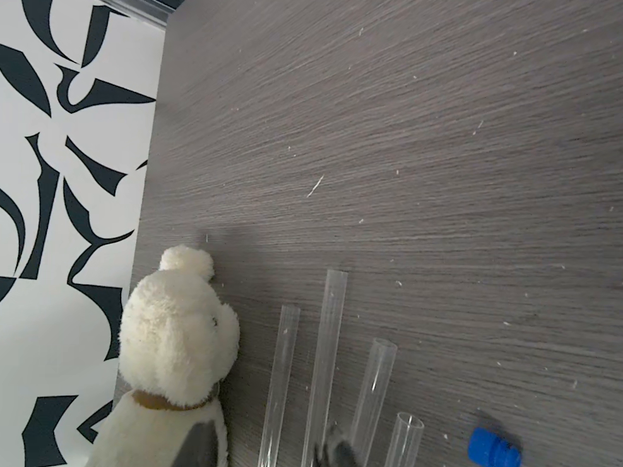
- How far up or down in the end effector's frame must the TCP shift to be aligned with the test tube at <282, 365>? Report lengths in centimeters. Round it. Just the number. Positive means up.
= -19
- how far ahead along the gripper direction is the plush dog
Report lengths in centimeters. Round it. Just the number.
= 20
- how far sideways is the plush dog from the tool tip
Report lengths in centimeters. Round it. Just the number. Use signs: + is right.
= -9
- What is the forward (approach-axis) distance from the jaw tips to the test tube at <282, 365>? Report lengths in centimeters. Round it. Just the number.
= 20
